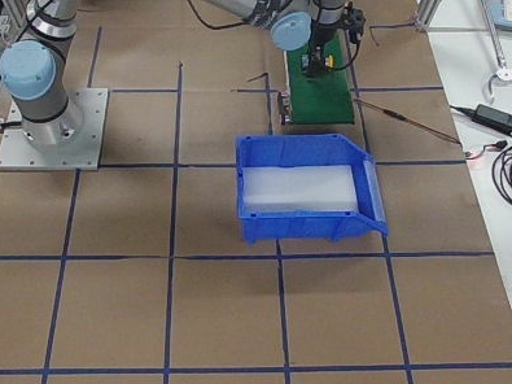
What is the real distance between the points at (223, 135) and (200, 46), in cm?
32.4
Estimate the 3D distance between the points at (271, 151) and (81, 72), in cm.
61.3
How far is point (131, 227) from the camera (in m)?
1.099
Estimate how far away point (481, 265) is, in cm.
104.5
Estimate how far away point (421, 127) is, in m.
1.226
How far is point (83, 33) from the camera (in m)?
1.405
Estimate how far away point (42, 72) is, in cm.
102.4
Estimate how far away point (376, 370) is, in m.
0.939
